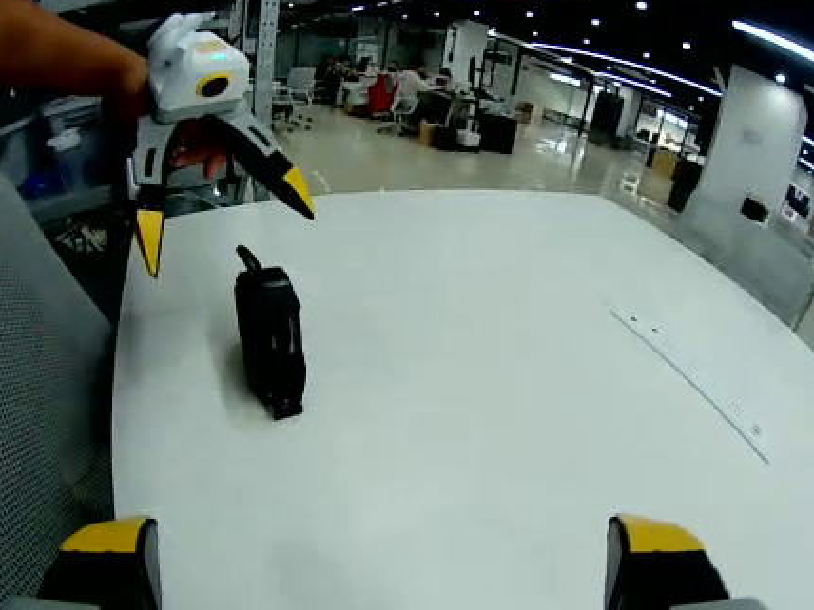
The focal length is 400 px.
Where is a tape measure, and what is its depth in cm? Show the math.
Pixel: (269, 343)
Endpoints: (262, 266), (281, 418)
Size in the image = sqrt((281 - 262)^2 + (418 - 266)^2) = 153 px
Actual size ≈ 11.6 cm
Distance = focal length * actual size / size in the image = 400 * 11.6 / 153 = 30.3 cm
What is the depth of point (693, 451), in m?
0.304
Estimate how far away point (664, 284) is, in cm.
60.4
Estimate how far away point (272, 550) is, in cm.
21.3
